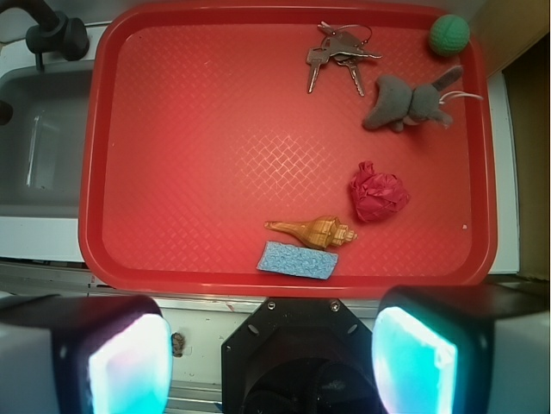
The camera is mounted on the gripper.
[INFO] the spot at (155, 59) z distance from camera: 30.5 cm
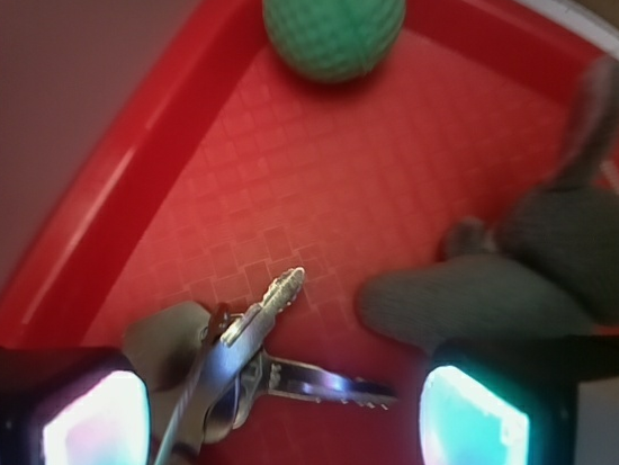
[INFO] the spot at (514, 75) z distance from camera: 13.1 cm
